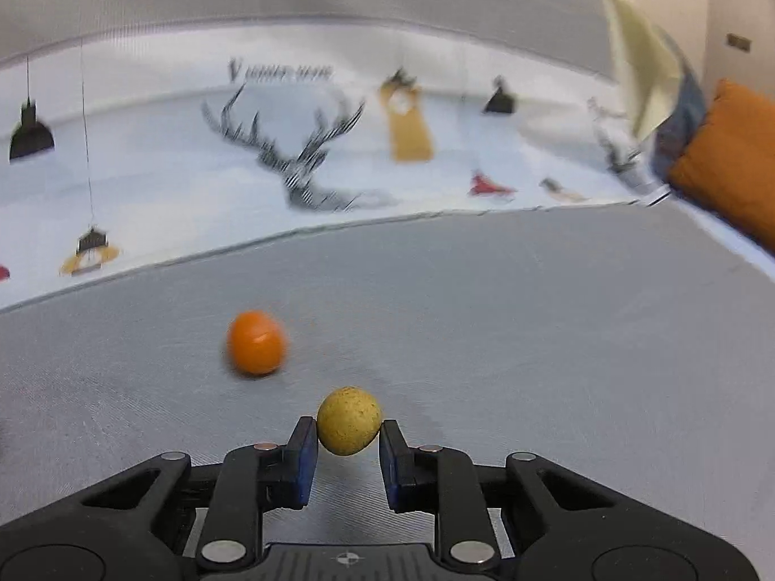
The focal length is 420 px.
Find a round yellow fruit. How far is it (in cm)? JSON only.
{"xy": [348, 421], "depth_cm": 13.0}
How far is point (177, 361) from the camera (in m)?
0.244
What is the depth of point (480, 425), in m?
0.210
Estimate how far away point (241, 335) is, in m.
0.230
